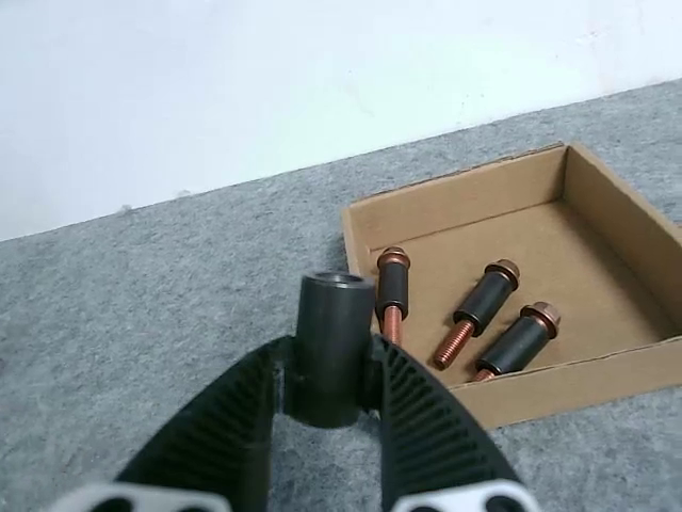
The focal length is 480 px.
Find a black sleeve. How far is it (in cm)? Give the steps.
Position in the image: (333, 320)
Edge pixels: (294, 345), (367, 354)
Span in the image = sqrt((367 - 294)^2 + (354 - 345)^2) = 74 px
Actual span: about 1.9 cm
Depth = focal length * actual span / span in the image = 480 * 1.9 / 74 = 12.3 cm
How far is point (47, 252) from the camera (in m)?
0.452
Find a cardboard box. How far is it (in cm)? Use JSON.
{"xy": [458, 208], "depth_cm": 31.6}
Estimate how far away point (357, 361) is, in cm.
12.5
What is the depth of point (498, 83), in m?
0.417
